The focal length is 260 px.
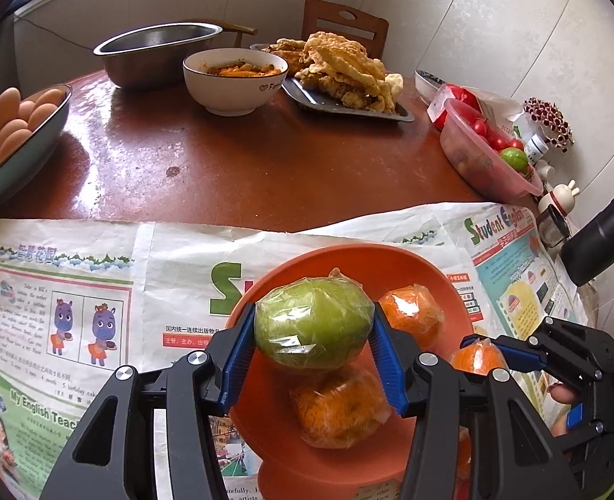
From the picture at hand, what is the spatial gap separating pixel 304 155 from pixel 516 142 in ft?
1.271

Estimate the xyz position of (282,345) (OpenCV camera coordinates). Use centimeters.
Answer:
(-0.9, 3.6, 9.2)

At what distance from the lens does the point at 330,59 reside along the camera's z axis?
28.2cm

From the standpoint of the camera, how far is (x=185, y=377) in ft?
0.218

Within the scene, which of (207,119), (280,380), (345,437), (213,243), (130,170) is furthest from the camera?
(207,119)

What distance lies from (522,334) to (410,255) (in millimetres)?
186

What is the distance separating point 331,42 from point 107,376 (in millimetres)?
427

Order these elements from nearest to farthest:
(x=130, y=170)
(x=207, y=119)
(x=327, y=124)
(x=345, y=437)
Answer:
(x=345, y=437), (x=130, y=170), (x=207, y=119), (x=327, y=124)

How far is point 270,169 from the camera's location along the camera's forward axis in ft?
0.703

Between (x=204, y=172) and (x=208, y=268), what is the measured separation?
0.094 metres

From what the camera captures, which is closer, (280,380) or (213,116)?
(280,380)

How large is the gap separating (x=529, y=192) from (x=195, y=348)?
0.413m

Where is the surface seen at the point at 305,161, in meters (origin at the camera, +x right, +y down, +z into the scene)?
(-0.001, -0.082, 0.232)

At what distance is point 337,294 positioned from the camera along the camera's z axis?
0.330ft

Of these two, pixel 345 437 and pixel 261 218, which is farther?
pixel 261 218

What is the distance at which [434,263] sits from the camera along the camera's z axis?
0.203 m

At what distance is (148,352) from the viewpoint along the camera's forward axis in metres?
0.113

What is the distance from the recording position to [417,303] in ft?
0.419

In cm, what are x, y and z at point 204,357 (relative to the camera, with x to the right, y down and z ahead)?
(-3.4, 3.6, 7.6)

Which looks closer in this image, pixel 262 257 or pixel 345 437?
pixel 345 437

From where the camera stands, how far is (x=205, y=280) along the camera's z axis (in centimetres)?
14.0

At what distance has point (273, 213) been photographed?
0.622 feet

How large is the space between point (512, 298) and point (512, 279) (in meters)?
0.030
